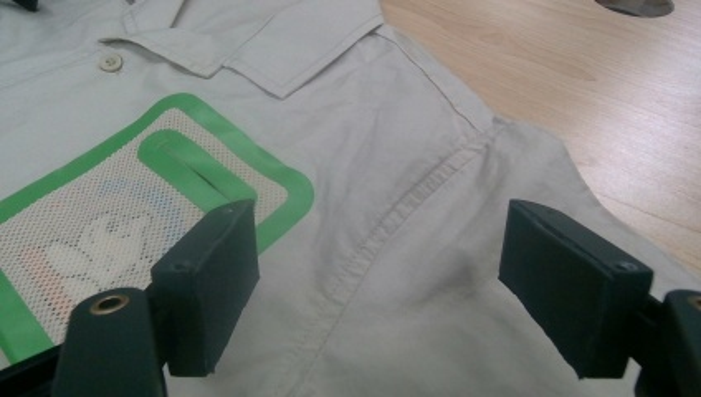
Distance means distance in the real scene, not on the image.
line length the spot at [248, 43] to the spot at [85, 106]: 8.2 centimeters.
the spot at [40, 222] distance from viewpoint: 12.9 centimeters.
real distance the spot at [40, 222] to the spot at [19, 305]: 3.2 centimeters.
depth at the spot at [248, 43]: 18.7 centimeters.
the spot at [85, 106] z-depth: 16.4 centimeters.
